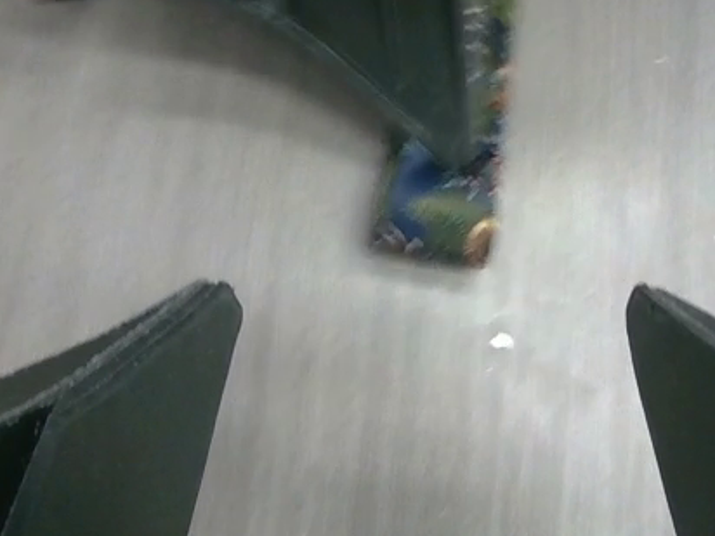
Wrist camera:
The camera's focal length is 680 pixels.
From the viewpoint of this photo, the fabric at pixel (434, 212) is 23.9 cm away.
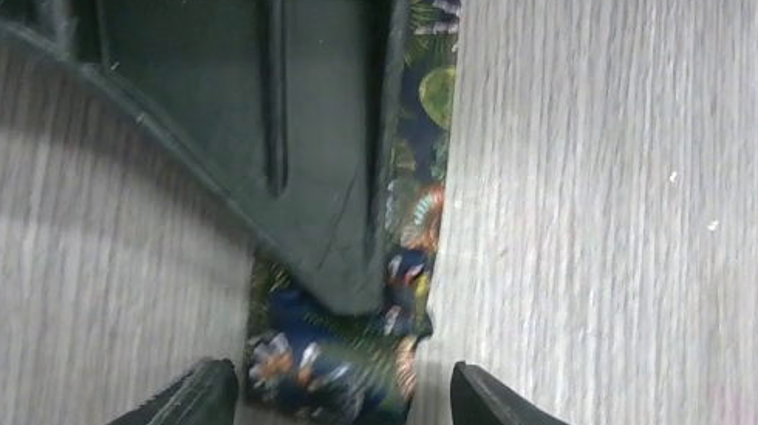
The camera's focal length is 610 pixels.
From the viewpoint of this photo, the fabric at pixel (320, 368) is 14.5 cm away.
